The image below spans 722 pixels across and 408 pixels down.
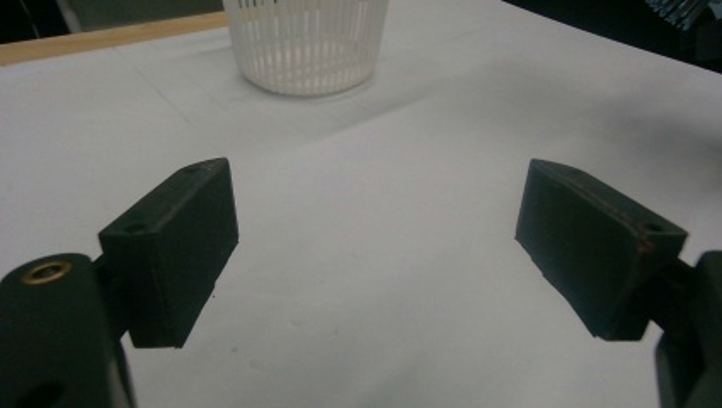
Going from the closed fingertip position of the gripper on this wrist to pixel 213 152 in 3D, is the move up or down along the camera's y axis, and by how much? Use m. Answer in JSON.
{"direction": "up", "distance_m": 0.030}

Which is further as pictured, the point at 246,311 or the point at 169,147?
the point at 169,147

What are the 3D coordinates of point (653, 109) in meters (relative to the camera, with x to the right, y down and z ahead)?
(0.290, -0.095, 0.365)

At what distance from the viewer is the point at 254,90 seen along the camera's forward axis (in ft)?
1.01

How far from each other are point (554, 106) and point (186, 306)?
0.36 m

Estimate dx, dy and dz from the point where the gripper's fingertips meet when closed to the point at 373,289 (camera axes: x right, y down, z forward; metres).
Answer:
(0.001, 0.046, 0.073)

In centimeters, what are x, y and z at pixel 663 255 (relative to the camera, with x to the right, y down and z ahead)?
(5.7, 1.0, 6.9)

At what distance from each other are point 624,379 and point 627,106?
1.000 ft

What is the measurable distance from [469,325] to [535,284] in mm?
48

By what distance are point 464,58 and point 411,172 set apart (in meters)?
0.22

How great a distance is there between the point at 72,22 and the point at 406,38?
57.41 inches

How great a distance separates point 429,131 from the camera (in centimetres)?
29.0

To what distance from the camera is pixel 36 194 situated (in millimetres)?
202

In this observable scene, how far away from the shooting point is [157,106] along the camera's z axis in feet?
0.91

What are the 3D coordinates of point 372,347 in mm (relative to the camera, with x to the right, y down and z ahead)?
(5, 62, 160)

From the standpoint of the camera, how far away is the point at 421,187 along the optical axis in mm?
240

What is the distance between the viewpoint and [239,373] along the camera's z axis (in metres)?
0.15

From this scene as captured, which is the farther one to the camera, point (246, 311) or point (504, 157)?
point (504, 157)

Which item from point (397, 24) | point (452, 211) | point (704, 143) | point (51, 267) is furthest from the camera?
point (397, 24)

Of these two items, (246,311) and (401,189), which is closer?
(246,311)

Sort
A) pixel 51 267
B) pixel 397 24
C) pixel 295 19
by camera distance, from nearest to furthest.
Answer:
pixel 51 267 < pixel 295 19 < pixel 397 24

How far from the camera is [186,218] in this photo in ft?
0.26

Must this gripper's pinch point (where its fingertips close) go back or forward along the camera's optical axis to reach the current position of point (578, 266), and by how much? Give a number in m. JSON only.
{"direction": "back", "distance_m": 0.024}

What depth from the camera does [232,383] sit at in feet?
0.47

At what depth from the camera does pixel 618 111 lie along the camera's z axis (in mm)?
352

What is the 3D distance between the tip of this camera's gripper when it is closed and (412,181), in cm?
14.0

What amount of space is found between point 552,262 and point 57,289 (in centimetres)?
10.3
